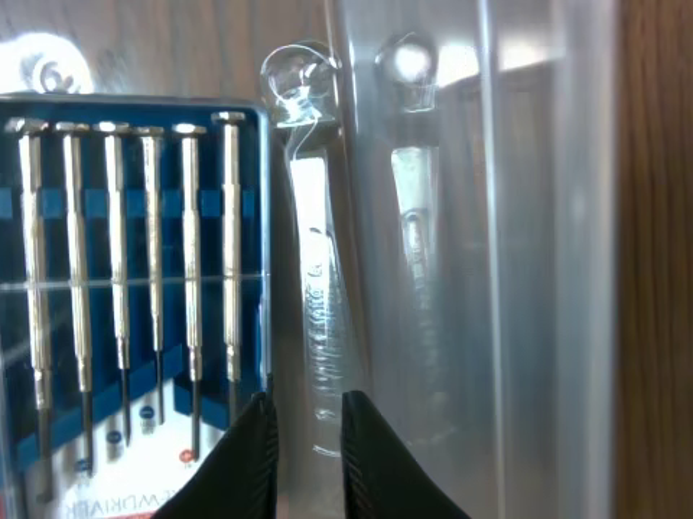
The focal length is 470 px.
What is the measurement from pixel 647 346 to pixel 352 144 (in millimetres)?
130

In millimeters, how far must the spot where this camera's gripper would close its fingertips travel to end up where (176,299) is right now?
48

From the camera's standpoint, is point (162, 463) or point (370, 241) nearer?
point (162, 463)

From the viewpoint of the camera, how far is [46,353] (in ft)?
0.351

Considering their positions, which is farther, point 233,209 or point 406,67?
point 406,67

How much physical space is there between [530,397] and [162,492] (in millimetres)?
128

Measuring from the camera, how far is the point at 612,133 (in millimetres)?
160

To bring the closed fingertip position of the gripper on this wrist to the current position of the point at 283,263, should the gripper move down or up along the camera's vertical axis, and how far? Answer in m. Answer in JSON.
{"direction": "up", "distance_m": 0.033}

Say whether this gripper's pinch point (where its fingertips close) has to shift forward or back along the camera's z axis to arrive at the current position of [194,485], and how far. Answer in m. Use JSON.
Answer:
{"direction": "back", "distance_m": 0.035}

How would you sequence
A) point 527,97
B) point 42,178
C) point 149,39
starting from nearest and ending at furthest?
point 42,178 → point 149,39 → point 527,97

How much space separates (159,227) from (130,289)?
0.056 feet

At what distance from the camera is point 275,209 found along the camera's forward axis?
5.41 inches

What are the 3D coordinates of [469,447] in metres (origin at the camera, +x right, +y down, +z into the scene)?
(0.045, 0.069, 0.175)

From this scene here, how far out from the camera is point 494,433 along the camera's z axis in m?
0.176

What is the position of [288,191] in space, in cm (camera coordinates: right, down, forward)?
(-1.7, -2.0, 13.7)

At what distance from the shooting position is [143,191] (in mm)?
112

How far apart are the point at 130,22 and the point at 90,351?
0.308 feet

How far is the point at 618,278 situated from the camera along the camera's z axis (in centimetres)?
17.1

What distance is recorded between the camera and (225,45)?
0.136 m

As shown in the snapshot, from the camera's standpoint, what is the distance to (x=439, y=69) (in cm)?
14.7

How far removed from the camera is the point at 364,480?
63mm

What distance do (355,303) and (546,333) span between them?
0.071 meters

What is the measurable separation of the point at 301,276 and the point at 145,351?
5.0 cm

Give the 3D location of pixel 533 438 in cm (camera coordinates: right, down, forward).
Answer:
(6.9, 6.6, 17.9)

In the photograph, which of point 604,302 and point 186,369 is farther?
point 604,302

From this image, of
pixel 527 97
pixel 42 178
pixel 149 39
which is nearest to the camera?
pixel 42 178

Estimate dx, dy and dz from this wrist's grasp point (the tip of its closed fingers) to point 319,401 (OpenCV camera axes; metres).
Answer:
(-0.001, 0.013, 0.060)
